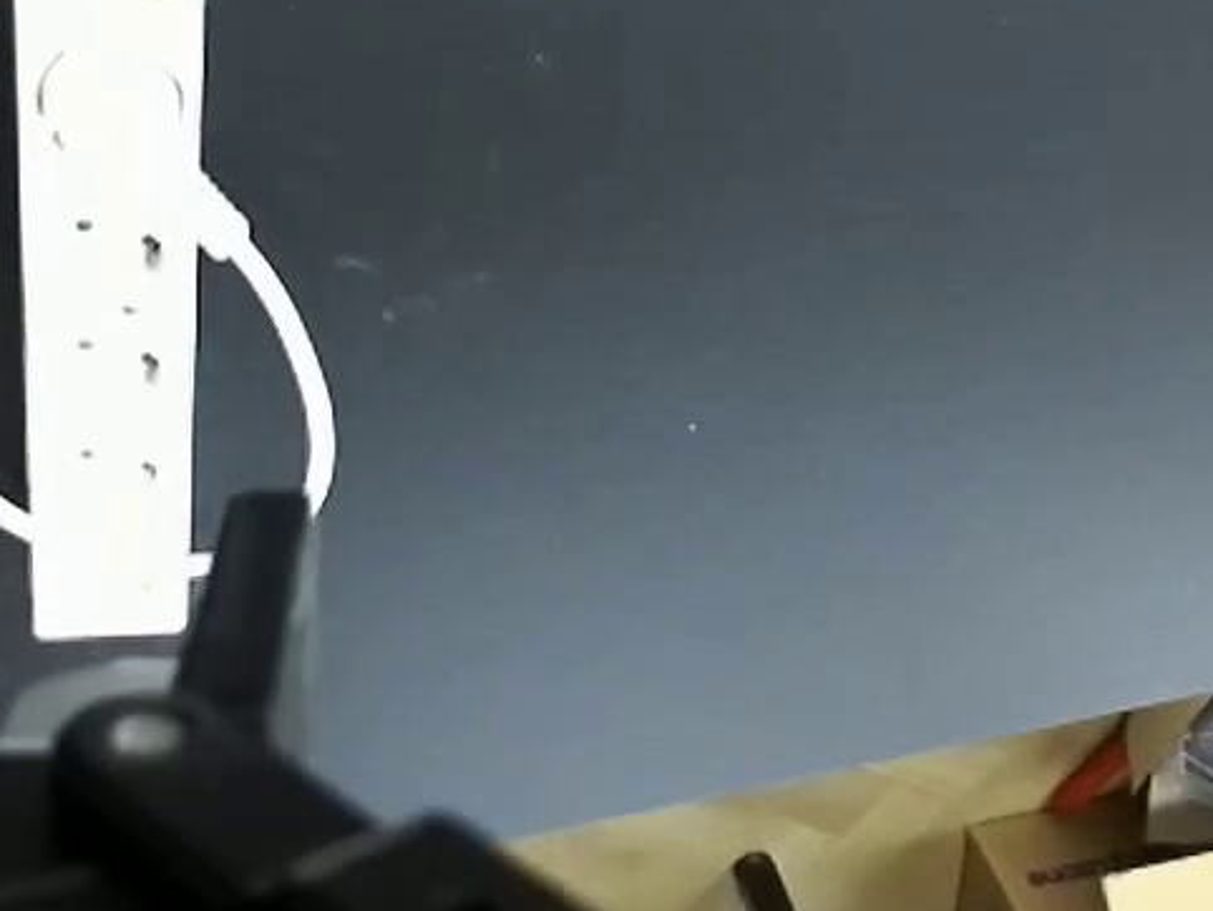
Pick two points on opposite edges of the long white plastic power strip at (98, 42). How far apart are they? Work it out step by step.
True size ≈ 4.9 cm
Opposite edges: (13, 42), (202, 42)
Size in pixels = 202 - 13 = 189 px
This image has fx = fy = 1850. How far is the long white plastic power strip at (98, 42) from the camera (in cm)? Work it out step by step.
Depth = focal length * true size / size in pixels = 1850 * 4.9 / 189 = 48.0 cm
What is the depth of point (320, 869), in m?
0.10
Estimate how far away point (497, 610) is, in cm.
69.1
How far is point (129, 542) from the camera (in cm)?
59.8
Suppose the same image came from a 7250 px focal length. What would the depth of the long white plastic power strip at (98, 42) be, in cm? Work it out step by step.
Depth = focal length * true size / size in pixels = 7250 * 4.9 / 189 = 188.0 cm
